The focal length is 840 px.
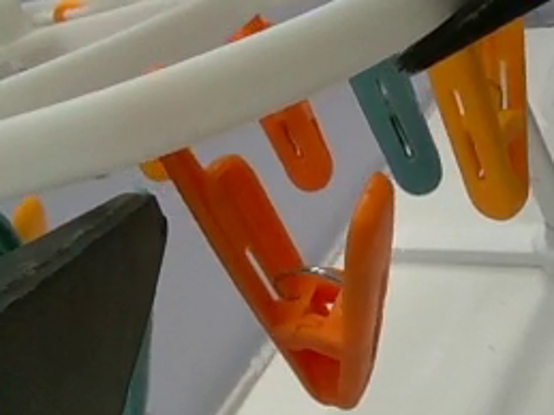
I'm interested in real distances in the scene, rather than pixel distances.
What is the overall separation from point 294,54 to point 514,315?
1.843ft

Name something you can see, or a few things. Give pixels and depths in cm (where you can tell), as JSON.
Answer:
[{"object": "free orange clip", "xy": [302, 287], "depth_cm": 15.0}, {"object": "ring", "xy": [148, 99]}]

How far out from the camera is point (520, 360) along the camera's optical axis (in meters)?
0.61

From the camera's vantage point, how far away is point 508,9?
134 mm

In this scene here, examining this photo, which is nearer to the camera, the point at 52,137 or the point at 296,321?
the point at 52,137

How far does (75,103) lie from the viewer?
12.6cm

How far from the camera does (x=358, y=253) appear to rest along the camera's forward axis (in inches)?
5.51

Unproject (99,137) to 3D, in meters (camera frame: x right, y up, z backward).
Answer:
(-0.025, 0.010, -0.125)

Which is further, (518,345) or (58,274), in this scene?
(518,345)

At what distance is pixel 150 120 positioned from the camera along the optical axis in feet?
0.41

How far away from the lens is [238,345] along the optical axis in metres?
0.75

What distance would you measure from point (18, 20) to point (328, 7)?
134mm

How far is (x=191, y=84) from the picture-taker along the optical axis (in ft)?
0.41

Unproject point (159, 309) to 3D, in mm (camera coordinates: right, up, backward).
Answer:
(-89, -78, -691)

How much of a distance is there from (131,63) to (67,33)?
0.06 meters

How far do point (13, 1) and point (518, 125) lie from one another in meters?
0.14

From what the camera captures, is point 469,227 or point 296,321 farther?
point 469,227

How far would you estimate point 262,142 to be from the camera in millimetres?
761
